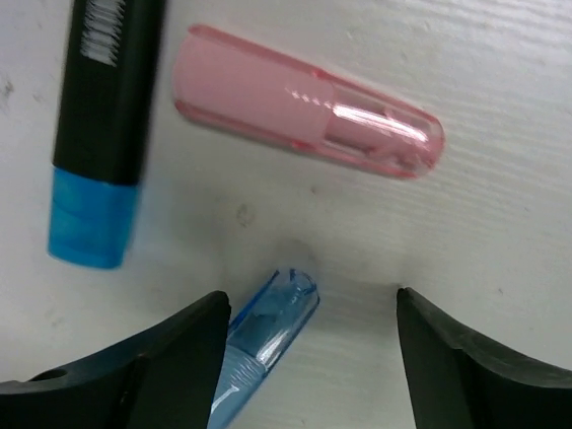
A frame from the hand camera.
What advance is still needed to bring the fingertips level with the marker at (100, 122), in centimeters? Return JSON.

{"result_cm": 2.7}

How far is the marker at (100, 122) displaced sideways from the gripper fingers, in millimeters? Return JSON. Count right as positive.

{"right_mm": -64}

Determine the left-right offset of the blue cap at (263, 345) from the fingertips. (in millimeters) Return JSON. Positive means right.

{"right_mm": -18}

